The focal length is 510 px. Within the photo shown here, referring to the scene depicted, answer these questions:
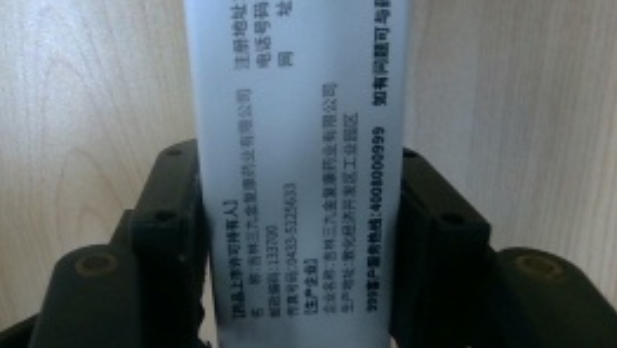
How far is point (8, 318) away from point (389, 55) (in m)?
0.178

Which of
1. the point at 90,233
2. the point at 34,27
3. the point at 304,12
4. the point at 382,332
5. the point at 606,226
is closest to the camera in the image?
the point at 304,12

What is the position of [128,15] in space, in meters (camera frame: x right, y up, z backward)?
(-0.053, 0.047, -0.145)

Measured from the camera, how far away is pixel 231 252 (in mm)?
82

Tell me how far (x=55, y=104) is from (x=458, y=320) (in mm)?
131

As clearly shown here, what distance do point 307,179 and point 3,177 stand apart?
0.129 meters

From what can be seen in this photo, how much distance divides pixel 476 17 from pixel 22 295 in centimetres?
18.2

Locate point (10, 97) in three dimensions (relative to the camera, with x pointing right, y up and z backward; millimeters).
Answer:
(-93, 24, -148)

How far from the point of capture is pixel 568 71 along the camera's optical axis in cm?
17.6

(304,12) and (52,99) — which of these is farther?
(52,99)

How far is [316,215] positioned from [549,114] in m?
0.129

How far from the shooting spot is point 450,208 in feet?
0.267

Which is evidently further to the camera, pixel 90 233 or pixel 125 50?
pixel 90 233

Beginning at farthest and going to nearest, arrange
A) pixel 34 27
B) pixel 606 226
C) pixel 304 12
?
1. pixel 606 226
2. pixel 34 27
3. pixel 304 12

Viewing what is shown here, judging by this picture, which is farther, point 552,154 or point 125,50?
point 552,154

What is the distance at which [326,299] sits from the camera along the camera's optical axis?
87mm

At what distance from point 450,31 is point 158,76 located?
91 millimetres

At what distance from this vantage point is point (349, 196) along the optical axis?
8.0cm

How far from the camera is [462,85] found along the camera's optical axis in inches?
6.77

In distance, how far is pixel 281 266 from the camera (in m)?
0.084

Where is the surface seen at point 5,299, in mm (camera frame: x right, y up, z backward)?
(-111, -47, -176)

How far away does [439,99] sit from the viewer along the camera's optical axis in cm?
17.2

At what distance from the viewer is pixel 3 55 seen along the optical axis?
5.63 inches
